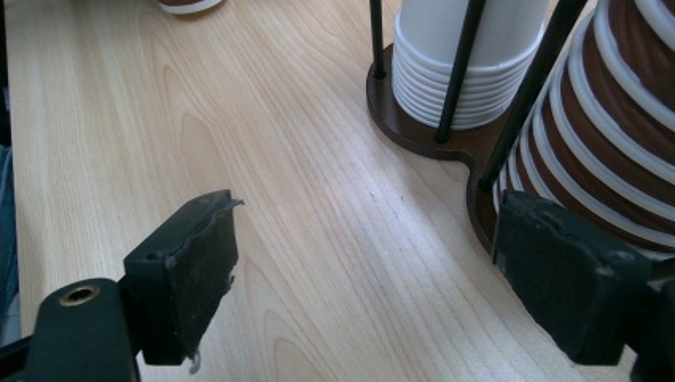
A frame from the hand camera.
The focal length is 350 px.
For this image, determine the depth of the spot at pixel 331,104. (in millimeters) Digits only.
241

Say the depth of the dark wooden holder located at 414,134. (in millimeters) Digits only.
208

Report the depth value at the spot at pixel 314,317. (in millimeters) Digits only.
175

please estimate depth for the spot at pixel 239,180
(in millimeters) Digits only.
220

the spot at pixel 382,97 further from lens than the spot at pixel 115,32
No

